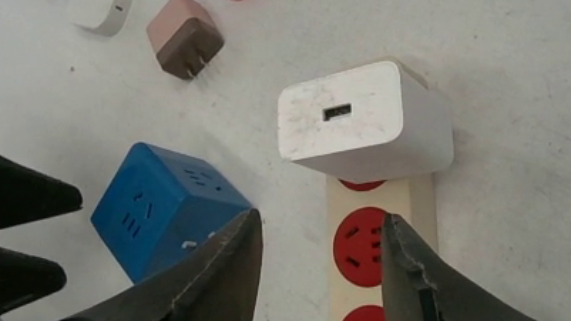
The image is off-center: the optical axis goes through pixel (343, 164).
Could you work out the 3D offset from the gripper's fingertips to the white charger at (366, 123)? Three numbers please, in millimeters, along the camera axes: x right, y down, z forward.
(15, -31, 55)
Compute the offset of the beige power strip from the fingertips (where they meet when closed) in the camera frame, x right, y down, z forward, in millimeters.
(34, -1, 105)
